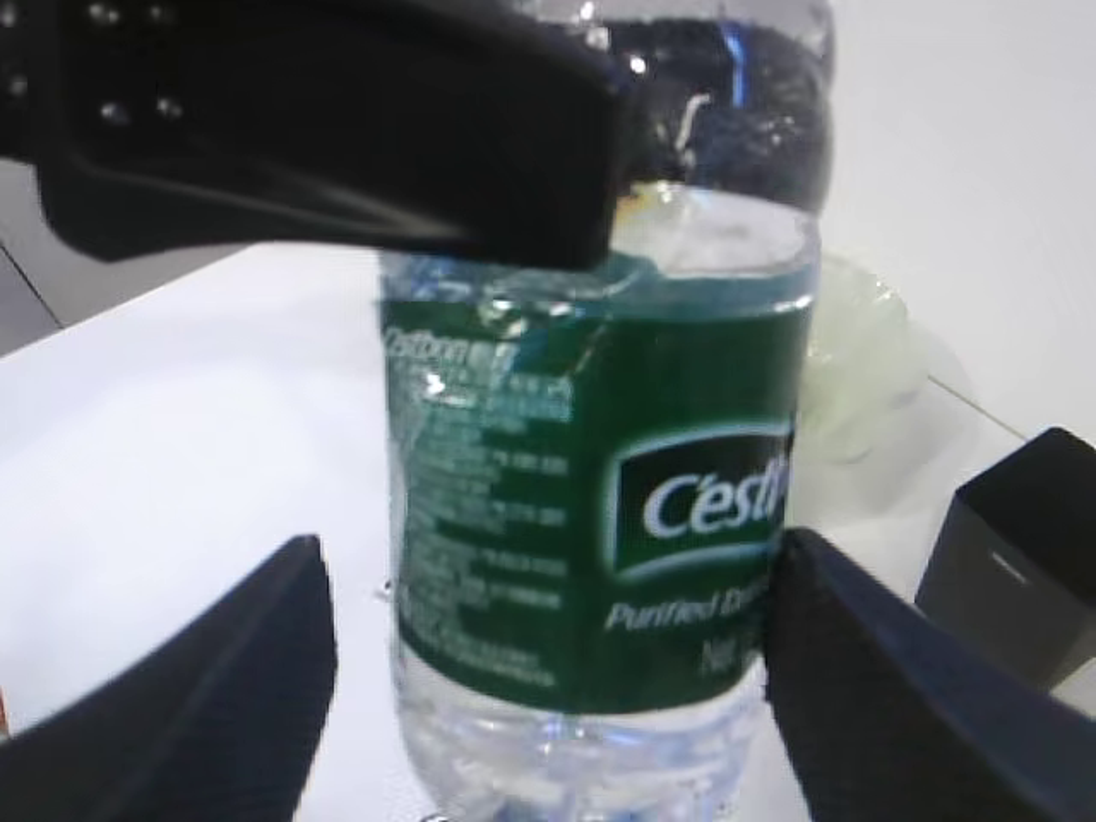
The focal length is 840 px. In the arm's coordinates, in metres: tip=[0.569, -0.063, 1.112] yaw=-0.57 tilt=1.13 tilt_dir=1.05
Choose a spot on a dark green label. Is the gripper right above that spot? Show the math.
Dark green label: at (591, 483)
Spot straight below the gripper: (543, 554)
Error right in the picture ≈ 0.009 m
Error up in the picture ≈ -0.005 m (measured parallel to the ground, though from here the point appears above the landing spot)
Picture right, in the arm's axes = (cos(yaw), sin(yaw)) = (cos(-0.57), sin(-0.57)) = (0.842, -0.540)
Picture up, in the arm's axes = (-sin(yaw), cos(yaw)) = (0.540, 0.842)
Move = error right × picture right + error up × picture up = 0.009 × (0.842, -0.540) + (-0.005) × (0.540, 0.842) = (0.005, -0.009) m
Target = tip + move = (0.569, -0.063) + (0.005, -0.009) = (0.574, -0.072) m
Length of the move = √(0.005² + (-0.009)²) = 0.010 m
Lined up (within 0.02 m)? 0.010 < 0.02, so yes
